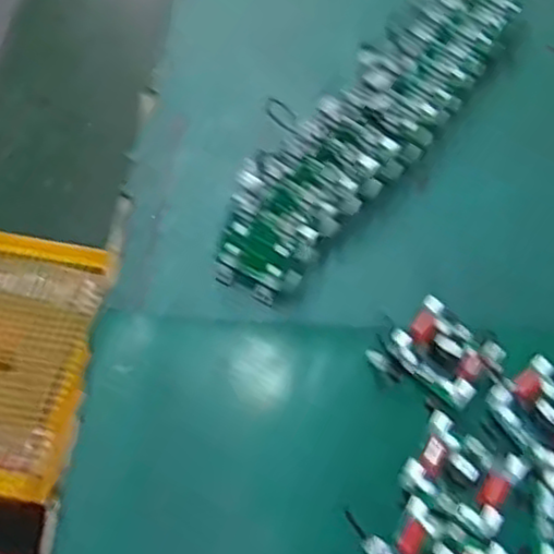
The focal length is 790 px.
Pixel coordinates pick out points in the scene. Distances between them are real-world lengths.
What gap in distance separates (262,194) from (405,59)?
257mm

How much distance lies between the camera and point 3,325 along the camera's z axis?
107.0 centimetres

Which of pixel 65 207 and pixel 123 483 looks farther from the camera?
pixel 65 207

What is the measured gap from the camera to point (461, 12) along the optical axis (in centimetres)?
96.3

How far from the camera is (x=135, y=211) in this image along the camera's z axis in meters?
0.872

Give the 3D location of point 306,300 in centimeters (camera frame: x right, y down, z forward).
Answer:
(3.2, 2.4, 83.0)

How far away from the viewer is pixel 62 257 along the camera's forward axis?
43.87 inches

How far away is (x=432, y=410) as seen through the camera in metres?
0.753

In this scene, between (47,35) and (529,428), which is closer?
(529,428)

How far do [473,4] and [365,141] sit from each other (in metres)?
0.284

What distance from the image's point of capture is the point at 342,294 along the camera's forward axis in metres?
0.826

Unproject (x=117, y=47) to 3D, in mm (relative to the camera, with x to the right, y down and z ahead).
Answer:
(-385, -555, 1918)

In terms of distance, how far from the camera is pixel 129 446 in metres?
0.742

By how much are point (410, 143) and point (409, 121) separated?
44mm

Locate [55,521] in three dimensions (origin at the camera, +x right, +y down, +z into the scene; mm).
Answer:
(-187, 207, 712)

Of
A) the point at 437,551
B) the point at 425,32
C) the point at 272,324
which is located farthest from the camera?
the point at 425,32

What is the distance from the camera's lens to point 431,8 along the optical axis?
963 millimetres

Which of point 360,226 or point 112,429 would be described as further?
point 360,226

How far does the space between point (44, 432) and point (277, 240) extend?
394 mm

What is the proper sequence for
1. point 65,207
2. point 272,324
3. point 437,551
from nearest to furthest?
point 437,551 → point 272,324 → point 65,207

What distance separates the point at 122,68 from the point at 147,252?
1.153 metres

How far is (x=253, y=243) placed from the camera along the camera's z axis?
80.8cm

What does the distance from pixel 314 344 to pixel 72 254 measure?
1.516 ft
